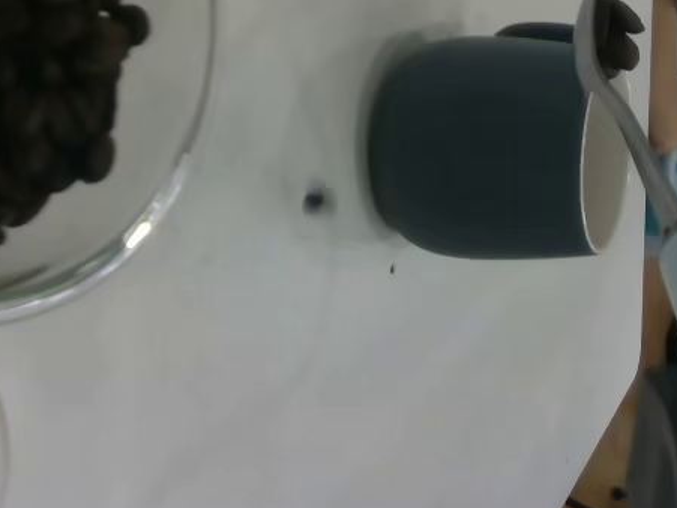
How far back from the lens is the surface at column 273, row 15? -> 31.1 centimeters from the camera.
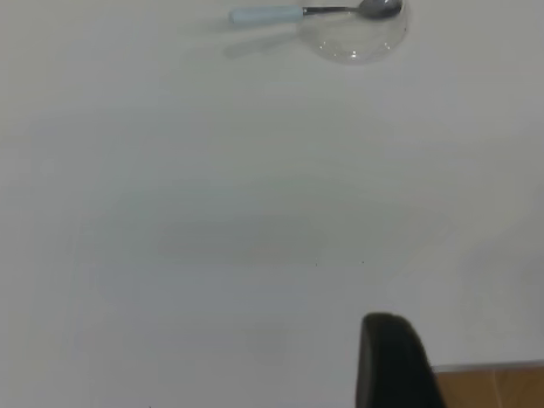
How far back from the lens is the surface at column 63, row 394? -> 44.9 centimeters from the camera.
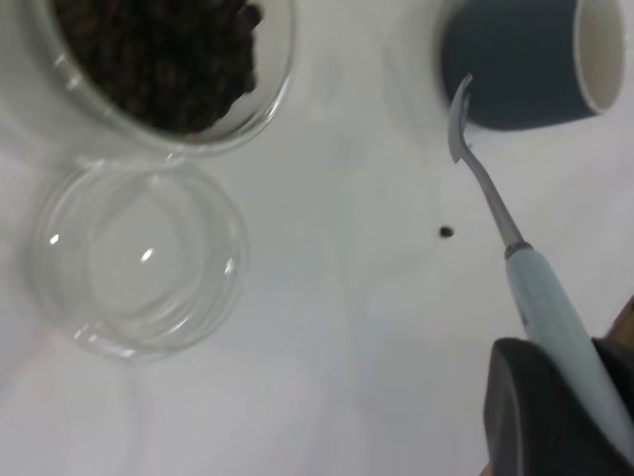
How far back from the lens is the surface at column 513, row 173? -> 48.1 centimeters from the camera.
